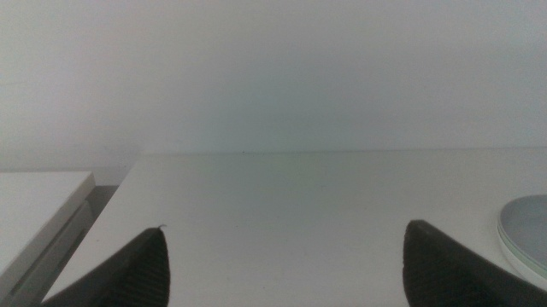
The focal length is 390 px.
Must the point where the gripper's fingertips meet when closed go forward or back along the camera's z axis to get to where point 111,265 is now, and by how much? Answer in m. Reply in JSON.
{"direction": "back", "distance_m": 0.027}

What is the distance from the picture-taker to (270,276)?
0.382 metres

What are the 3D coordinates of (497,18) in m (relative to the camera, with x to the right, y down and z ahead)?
(0.340, -0.206, 0.590)

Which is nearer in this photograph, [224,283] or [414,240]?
[414,240]

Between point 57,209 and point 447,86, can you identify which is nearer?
point 57,209

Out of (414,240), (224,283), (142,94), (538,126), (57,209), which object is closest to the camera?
(414,240)

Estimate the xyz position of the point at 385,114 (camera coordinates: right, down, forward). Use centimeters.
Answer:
(18.7, -6.5, 64.2)

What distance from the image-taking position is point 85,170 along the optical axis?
667 mm

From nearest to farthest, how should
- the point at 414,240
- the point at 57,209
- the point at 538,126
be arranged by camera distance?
the point at 414,240
the point at 57,209
the point at 538,126

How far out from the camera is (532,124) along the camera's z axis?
658mm

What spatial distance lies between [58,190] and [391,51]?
0.533 m

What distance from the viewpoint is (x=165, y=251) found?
11.6 cm

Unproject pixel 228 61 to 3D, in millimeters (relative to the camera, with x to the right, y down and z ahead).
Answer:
(-69, -142, 598)

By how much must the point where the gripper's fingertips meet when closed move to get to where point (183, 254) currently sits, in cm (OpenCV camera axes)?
(-10.0, 7.7, 29.6)

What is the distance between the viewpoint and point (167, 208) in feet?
1.636

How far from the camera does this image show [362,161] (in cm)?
61.8

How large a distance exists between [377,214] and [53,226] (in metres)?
0.406

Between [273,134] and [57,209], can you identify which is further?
[273,134]

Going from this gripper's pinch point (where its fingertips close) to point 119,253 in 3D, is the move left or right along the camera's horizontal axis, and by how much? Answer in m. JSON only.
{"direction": "left", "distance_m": 0.043}

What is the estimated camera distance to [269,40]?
1.930ft

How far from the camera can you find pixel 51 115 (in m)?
0.625

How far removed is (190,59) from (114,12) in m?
0.125

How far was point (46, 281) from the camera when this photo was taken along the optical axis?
0.458 meters

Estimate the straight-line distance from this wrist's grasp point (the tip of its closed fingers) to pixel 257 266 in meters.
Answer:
0.290

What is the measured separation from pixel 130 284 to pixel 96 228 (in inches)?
16.27

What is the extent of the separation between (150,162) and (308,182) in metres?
0.261

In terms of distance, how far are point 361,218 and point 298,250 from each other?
0.331ft
